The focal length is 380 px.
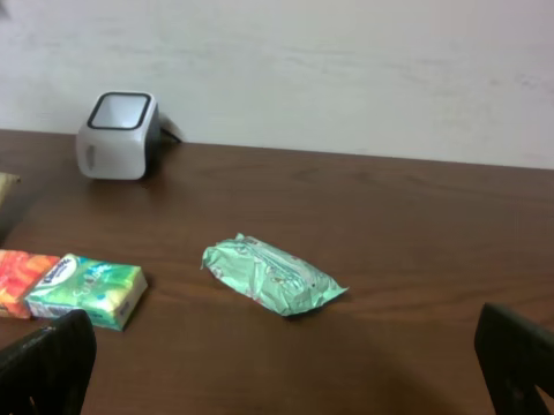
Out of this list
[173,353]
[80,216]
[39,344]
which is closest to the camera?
[39,344]

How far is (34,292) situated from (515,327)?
1.018ft

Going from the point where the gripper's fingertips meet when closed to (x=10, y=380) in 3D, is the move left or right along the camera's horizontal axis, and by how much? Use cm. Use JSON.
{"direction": "left", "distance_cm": 4.7}

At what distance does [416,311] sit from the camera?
32.0cm

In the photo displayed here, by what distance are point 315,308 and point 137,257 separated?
0.179 m

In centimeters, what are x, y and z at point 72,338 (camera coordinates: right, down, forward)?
(-4.6, 2.9, 8.4)

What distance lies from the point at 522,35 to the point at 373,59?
0.194 meters

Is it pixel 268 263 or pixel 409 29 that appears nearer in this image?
pixel 268 263

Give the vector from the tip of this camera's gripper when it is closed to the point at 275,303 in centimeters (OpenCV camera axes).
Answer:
(-0.1, 4.3, 20.7)

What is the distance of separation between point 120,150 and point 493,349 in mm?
471

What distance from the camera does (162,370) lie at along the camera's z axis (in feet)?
0.865

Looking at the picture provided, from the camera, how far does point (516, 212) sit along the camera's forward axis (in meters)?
0.465

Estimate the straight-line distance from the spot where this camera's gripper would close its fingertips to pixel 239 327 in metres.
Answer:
0.214

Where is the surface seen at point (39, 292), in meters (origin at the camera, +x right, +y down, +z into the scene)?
(-0.179, 0.064, 0.281)

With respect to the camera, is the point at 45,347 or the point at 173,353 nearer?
the point at 45,347

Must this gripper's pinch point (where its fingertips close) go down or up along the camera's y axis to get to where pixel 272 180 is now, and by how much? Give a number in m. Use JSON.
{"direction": "up", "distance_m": 0.071}

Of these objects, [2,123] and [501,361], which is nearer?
[501,361]

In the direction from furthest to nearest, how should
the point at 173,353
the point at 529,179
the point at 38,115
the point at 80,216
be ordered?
the point at 38,115 > the point at 529,179 > the point at 80,216 > the point at 173,353

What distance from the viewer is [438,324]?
1.011 feet

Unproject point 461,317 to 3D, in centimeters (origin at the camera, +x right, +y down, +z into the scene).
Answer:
(15.7, 9.4, 31.7)

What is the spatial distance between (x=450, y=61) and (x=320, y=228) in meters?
0.309

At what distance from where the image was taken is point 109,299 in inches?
10.97

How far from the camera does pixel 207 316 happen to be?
12.09 inches

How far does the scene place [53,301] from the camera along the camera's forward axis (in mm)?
276

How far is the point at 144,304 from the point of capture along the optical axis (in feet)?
1.031

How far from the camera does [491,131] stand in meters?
0.559

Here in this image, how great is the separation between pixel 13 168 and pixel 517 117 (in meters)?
0.720
